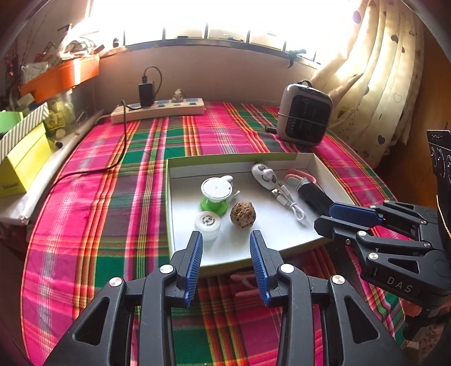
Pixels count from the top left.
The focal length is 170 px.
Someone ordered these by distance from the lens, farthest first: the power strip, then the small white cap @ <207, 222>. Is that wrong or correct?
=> Correct.
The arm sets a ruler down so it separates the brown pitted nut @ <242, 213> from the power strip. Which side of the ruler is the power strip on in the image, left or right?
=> Left.
